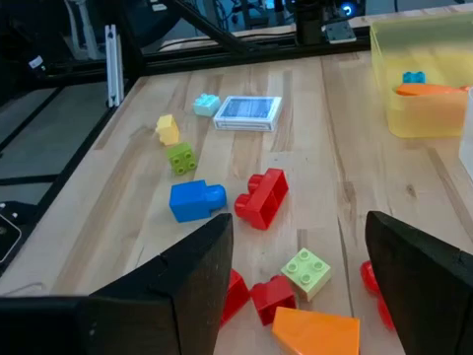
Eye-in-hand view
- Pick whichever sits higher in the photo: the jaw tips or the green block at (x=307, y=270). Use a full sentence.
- The jaw tips are higher in the photo.
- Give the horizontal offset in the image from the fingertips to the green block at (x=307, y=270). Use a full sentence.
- To line the gripper up with the green block at (x=307, y=270), it needs to move 17 mm to the right.
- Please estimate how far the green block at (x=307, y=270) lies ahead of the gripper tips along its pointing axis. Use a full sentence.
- Counting only the direction the gripper points, the green block at (x=307, y=270) is ahead of the jaw tips by 136 mm.
